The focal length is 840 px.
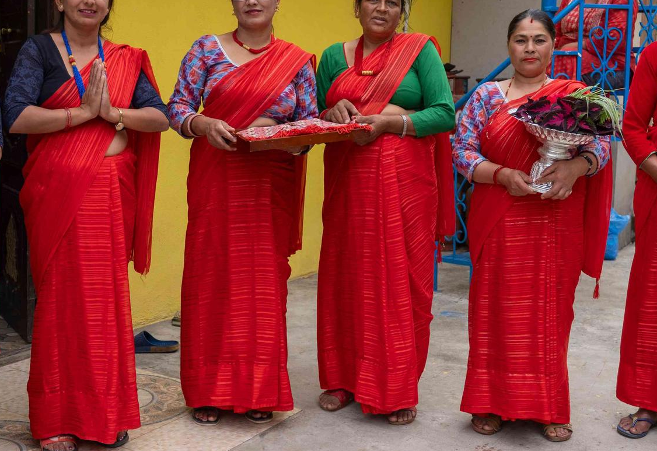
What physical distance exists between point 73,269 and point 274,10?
1347mm

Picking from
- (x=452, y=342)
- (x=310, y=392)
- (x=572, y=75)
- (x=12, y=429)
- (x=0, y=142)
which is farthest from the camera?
(x=572, y=75)

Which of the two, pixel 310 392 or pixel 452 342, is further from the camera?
pixel 452 342

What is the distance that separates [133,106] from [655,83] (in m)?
2.18

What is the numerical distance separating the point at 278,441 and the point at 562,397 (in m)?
1.20

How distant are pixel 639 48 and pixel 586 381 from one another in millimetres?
3452

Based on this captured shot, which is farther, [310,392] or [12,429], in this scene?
[310,392]

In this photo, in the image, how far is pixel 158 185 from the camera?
17.4ft

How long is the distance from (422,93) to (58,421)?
6.60 ft

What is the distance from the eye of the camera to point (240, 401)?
3580mm

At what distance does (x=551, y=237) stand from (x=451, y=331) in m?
2.06

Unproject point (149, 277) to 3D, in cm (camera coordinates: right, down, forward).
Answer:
(-113, 33, 521)

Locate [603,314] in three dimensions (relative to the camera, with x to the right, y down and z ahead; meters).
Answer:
(1.88, 0.60, 5.93)

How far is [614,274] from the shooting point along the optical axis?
7.31 meters

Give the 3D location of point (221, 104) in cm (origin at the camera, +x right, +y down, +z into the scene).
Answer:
(-44, -50, 342)

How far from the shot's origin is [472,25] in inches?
355

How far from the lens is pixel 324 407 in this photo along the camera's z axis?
3.83m

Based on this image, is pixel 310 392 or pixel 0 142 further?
pixel 310 392

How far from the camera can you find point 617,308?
241 inches

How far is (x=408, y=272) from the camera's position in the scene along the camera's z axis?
361 centimetres

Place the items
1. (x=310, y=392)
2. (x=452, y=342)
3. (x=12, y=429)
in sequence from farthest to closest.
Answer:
(x=452, y=342) → (x=310, y=392) → (x=12, y=429)

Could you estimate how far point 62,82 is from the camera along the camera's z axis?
3.07 m

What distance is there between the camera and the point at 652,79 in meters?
3.59
